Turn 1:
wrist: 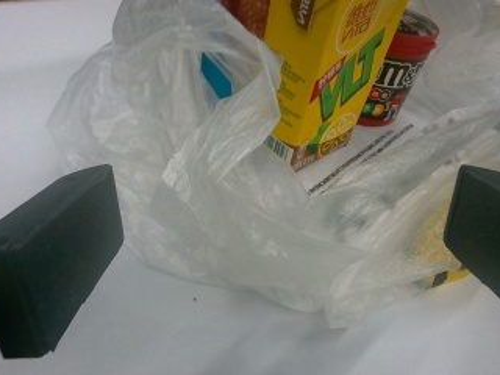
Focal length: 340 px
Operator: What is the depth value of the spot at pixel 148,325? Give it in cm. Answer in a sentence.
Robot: From the viewpoint of this photo, the spot at pixel 148,325 is 14.4 centimeters away.
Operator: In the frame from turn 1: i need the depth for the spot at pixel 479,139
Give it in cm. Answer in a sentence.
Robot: As far as I can tell, the spot at pixel 479,139 is 19.3 centimeters from the camera.
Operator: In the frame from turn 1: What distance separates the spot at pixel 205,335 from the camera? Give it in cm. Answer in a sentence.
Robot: The spot at pixel 205,335 appears at a camera distance of 14.3 centimeters.
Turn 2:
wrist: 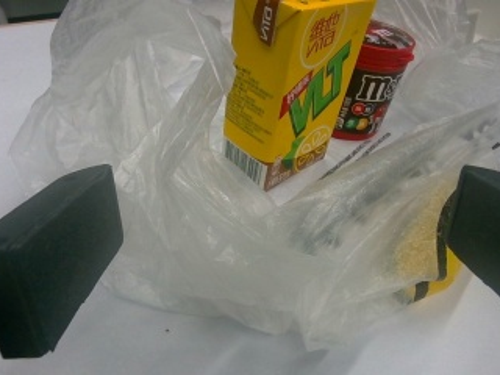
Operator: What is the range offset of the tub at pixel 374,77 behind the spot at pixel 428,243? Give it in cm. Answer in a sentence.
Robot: The tub at pixel 374,77 is farther from the camera than the spot at pixel 428,243 by 6.7 centimeters.
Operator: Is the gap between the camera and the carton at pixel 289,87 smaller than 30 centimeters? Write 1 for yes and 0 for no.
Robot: 1
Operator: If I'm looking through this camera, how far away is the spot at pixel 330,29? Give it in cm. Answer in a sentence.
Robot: Seen from the camera, the spot at pixel 330,29 lies at a depth of 16.1 centimeters.
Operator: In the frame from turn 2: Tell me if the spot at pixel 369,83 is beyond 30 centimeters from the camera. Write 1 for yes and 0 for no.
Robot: 0
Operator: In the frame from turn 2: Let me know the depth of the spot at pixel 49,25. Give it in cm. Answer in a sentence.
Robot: Relative to the camera, the spot at pixel 49,25 sits at a depth of 36.0 centimeters.
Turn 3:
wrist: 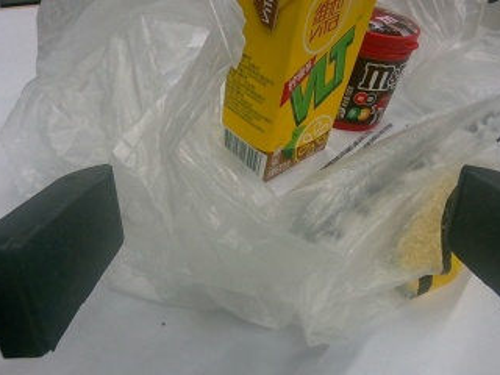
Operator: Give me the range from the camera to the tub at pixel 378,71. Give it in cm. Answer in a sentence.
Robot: The distance from the camera to the tub at pixel 378,71 is 22.4 centimeters.
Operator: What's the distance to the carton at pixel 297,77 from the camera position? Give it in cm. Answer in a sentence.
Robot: The distance from the camera to the carton at pixel 297,77 is 16.5 centimeters.
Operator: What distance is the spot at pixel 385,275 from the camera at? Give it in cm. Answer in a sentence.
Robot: From where the picture was taken, the spot at pixel 385,275 is about 14.5 centimeters away.
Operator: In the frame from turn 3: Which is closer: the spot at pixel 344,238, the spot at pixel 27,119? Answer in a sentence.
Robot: Depth-wise, of the spot at pixel 344,238 and the spot at pixel 27,119, the nearer is the spot at pixel 344,238.
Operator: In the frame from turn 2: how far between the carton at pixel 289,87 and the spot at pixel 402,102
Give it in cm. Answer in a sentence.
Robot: The real-world distance between the carton at pixel 289,87 and the spot at pixel 402,102 is approximately 17.0 centimeters.
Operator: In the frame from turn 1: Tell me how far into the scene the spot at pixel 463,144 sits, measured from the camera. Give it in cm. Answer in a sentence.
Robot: Measured from the camera, the spot at pixel 463,144 is 18.4 centimeters away.
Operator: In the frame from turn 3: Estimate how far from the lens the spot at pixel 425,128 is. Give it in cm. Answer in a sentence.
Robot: From the lens, the spot at pixel 425,128 is about 17.6 centimeters away.
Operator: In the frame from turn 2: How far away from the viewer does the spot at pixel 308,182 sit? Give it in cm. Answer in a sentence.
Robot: The spot at pixel 308,182 lies at roughly 22.4 centimeters from the camera.
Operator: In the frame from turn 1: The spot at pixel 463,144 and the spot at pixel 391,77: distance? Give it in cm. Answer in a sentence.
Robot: From the spot at pixel 463,144 to the spot at pixel 391,77 it is 7.6 centimeters.
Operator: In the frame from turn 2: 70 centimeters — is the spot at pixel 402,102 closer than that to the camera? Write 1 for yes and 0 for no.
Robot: 1
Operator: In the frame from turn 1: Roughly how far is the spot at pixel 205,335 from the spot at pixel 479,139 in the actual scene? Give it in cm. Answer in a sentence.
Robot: The distance separating the spot at pixel 205,335 and the spot at pixel 479,139 is roughly 18.4 centimeters.
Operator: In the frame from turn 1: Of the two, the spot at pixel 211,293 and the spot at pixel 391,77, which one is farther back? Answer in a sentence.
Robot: Between the spot at pixel 391,77 and the spot at pixel 211,293, the one that lies farther from the camera is the spot at pixel 391,77.
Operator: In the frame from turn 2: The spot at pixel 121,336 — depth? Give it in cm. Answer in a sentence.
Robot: The spot at pixel 121,336 appears at a camera distance of 14.3 centimeters.
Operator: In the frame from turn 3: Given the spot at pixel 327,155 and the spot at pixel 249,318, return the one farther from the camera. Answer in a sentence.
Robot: Of the spot at pixel 327,155 and the spot at pixel 249,318, the more remote from the camera is the spot at pixel 327,155.
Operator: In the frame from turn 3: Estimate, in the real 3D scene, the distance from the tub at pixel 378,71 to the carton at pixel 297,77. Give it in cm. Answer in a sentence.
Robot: A straight line from the tub at pixel 378,71 to the carton at pixel 297,77 would be 8.9 centimeters long.
